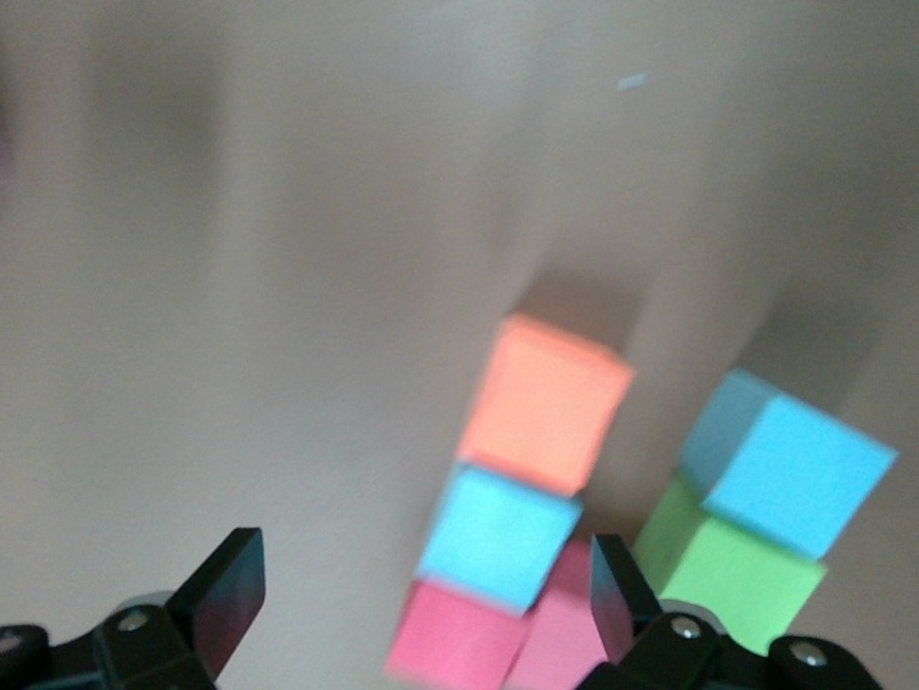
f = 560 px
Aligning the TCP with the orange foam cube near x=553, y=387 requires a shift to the right.
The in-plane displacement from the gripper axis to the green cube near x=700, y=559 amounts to 0.12 metres right and 0.05 metres down.
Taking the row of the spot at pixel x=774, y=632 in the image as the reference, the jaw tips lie above it.
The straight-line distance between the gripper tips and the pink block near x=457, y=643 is 0.15 metres.
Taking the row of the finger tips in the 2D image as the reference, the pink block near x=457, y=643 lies below it.
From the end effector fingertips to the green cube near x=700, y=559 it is 0.16 metres.
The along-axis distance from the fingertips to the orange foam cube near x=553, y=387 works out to 0.09 metres.
